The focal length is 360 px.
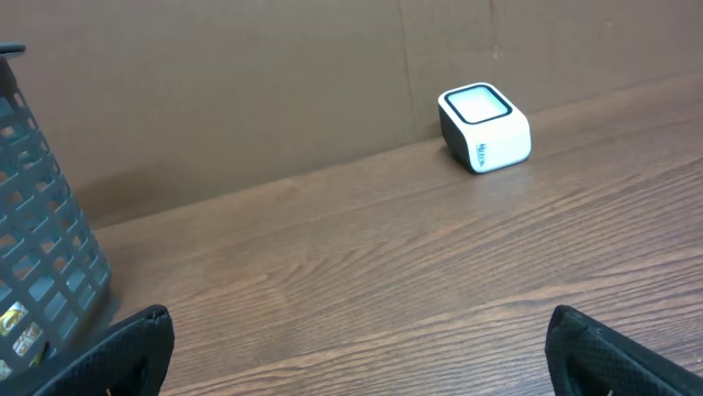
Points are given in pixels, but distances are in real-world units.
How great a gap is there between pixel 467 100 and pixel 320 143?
0.835 ft

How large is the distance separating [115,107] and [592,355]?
2.263ft

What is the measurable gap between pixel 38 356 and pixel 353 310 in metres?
0.259

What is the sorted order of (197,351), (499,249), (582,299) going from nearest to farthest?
(582,299) < (197,351) < (499,249)

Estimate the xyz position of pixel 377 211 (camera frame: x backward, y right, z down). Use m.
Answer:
(-0.468, 0.032, 0.016)

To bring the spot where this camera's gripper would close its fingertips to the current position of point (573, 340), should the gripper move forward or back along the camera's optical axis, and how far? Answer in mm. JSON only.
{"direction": "back", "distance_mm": 19}

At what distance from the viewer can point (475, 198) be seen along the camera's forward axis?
442 mm

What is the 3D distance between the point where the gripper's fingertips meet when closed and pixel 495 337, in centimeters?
22.2

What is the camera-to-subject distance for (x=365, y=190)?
0.524 m

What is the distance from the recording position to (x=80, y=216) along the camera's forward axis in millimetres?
375

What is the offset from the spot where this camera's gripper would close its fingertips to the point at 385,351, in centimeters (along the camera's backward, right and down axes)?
(-19.0, 2.6, 8.8)

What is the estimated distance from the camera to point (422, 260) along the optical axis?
1.206ft

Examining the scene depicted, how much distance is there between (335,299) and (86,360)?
0.290 meters

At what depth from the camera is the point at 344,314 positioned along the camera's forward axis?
32.8 centimetres

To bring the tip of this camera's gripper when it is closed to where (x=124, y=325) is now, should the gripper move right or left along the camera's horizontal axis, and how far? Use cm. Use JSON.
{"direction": "left", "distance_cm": 5.1}

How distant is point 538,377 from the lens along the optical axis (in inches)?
9.43

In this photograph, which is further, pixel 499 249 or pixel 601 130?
pixel 601 130

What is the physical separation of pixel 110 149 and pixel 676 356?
755 mm

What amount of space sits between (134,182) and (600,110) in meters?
0.807

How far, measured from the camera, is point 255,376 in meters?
0.291

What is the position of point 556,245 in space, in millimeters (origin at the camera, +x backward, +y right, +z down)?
(-341, 196, 45)

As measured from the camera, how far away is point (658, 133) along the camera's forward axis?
476 millimetres

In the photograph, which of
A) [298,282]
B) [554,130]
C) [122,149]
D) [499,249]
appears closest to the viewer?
[499,249]

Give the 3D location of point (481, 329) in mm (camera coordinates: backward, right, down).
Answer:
(-282, 102, 103)

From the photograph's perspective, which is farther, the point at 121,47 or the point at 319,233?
the point at 121,47

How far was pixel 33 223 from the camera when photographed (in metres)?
0.307

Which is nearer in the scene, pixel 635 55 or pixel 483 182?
pixel 483 182
